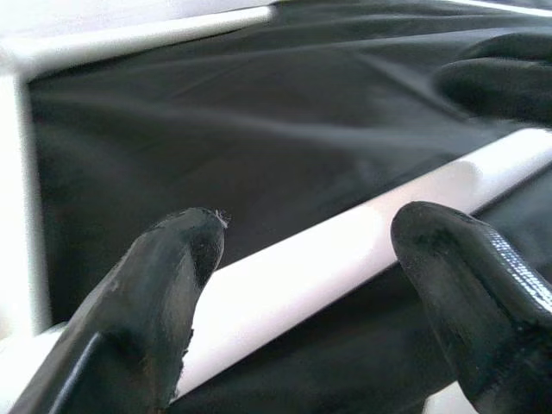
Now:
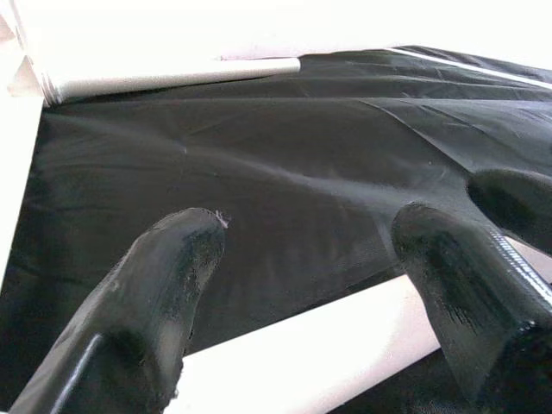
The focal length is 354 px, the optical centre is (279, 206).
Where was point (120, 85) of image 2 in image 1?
[91, 55]
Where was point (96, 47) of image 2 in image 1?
[57, 15]
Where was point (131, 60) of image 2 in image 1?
[97, 26]
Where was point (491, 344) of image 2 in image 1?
on the gripper
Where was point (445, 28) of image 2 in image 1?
out of view
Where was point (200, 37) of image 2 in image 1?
out of view
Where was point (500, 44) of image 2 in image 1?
out of view
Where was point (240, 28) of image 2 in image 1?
out of view
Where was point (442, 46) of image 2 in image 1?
out of view
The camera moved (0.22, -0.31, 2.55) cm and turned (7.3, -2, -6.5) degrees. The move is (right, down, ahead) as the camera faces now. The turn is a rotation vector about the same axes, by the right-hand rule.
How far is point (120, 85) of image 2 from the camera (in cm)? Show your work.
In image 1: (91, 55)
Lens distortion: small
Corrected for the turn = (91, 55) rotated by (-7.3, 2, 6.5) degrees = (129, 90)
Disparity in x = 129 - 120 = 9 px, too small to triangulate
Depth ~ 48.4 cm
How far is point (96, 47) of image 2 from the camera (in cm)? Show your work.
In image 1: (57, 15)
Lens distortion: small
Corrected for the turn = (57, 15) rotated by (-7.3, 2, 6.5) degrees = (105, 52)
Disparity in x = 105 - 96 = 9 px, too small to triangulate
Depth ~ 52.6 cm
